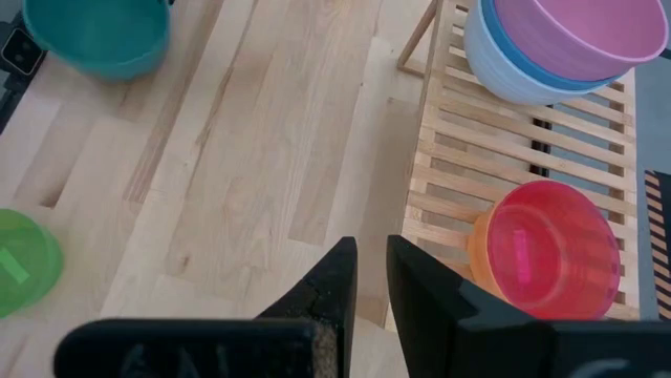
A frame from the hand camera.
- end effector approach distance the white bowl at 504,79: 8.6 inches.
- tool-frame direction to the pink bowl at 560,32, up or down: Up.
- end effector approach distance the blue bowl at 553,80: 7.6 inches.
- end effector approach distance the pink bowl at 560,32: 6.7 inches.
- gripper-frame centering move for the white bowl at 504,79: 5.4 inches right and 1.7 inches up.
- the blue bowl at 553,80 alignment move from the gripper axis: 6.5 inches right and 1.7 inches up.
